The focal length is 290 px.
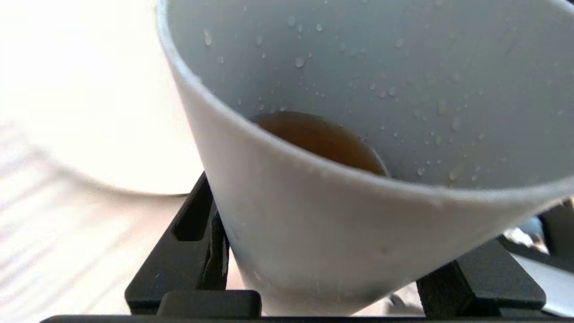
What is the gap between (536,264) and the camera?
0.314m

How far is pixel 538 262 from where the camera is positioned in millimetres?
316

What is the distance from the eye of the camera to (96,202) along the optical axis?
0.690 ft

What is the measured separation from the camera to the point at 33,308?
167 millimetres

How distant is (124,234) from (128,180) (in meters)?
0.038

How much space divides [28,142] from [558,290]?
511 mm

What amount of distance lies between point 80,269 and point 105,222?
0.033 m

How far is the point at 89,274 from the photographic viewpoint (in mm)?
184

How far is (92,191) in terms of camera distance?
0.702 feet

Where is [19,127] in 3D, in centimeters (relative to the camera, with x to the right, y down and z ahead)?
(-21.5, -3.1, 23.1)

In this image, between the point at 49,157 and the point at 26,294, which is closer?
the point at 26,294

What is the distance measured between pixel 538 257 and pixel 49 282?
447 mm

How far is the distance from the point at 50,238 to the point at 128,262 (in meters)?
0.053

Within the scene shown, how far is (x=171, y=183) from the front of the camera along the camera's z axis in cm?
21.0

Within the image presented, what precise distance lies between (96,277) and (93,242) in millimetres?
24

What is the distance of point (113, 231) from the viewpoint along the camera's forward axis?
0.202 meters

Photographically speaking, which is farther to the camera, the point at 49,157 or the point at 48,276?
the point at 49,157

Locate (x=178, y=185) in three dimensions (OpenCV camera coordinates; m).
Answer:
(-0.079, 0.014, 0.211)

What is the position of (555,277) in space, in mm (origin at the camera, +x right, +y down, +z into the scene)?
(287, 119, 309)

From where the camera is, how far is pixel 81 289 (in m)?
0.178
